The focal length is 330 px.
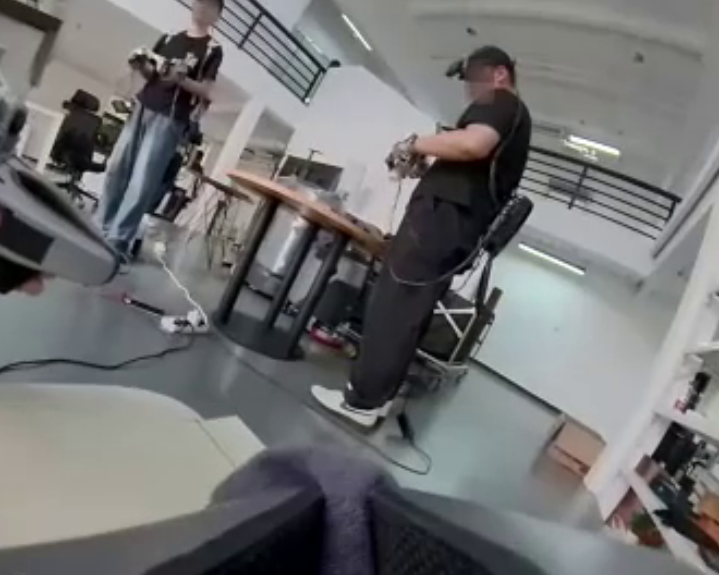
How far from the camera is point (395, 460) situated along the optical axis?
116.1cm

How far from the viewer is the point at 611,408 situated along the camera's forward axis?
14.041 feet

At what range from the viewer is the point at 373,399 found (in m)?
1.222

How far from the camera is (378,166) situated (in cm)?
430.2

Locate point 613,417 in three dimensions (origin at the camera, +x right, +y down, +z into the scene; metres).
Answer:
(4.048, 1.941, 4.223)

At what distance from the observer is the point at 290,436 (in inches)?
39.16

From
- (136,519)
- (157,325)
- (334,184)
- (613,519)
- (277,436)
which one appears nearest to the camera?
(136,519)

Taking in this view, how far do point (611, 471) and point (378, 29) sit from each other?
7.550 metres

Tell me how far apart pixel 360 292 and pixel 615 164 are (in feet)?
23.743

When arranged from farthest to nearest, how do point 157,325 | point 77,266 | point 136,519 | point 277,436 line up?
point 157,325 → point 277,436 → point 77,266 → point 136,519

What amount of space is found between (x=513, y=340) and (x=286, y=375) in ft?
16.309

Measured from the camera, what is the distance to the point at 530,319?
5.287 metres

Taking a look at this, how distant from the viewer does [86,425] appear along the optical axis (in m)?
0.161

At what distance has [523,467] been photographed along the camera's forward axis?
1.694m

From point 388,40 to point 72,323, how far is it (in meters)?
7.383

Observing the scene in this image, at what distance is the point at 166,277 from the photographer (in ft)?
6.366

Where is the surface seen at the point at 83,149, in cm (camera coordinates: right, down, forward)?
(-273.0, -147.0, 260.2)

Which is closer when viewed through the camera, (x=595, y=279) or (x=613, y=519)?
(x=613, y=519)

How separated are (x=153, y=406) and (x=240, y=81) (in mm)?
5641

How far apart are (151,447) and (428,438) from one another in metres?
1.548

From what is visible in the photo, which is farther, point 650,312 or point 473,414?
point 650,312

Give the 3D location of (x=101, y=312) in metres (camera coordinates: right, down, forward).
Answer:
(-1.013, 0.077, 1.078)

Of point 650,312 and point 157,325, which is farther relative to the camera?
point 650,312
